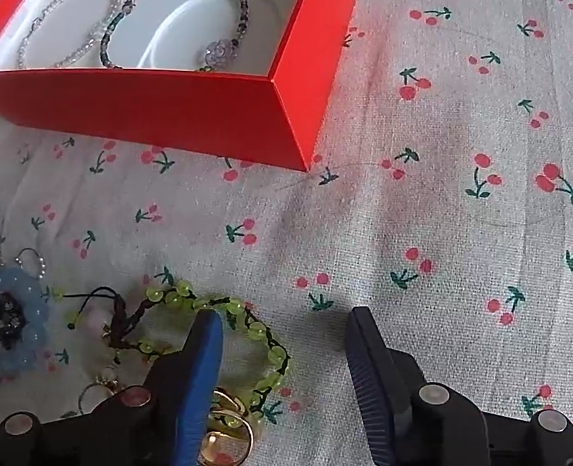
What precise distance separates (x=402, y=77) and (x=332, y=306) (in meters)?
0.092

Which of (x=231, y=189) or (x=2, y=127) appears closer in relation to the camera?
(x=231, y=189)

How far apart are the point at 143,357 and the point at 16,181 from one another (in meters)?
0.120

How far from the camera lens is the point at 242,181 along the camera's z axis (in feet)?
0.493

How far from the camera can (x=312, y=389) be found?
0.118m

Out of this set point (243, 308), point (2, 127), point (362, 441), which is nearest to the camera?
point (362, 441)

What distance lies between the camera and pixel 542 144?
0.125m

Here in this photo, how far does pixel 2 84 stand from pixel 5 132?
0.067 m

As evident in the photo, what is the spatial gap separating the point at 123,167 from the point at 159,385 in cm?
11.2

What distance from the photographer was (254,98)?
0.342 feet

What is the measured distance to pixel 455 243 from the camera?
0.120 m

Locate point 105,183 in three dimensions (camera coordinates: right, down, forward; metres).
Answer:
(-0.079, -0.021, 0.163)

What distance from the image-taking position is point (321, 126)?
15.0 centimetres

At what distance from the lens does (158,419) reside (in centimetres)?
7.2

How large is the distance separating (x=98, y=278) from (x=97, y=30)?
10.5 centimetres

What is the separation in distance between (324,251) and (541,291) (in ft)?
0.238

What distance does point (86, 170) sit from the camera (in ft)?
0.554

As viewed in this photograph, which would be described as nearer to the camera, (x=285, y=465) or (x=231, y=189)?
(x=285, y=465)

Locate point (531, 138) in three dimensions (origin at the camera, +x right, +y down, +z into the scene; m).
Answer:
(0.090, -0.034, 0.126)

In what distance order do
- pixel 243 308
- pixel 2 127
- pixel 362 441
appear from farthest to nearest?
1. pixel 2 127
2. pixel 243 308
3. pixel 362 441

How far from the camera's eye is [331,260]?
0.129 metres

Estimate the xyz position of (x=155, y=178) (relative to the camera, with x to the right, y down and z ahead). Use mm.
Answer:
(-54, -22, 159)
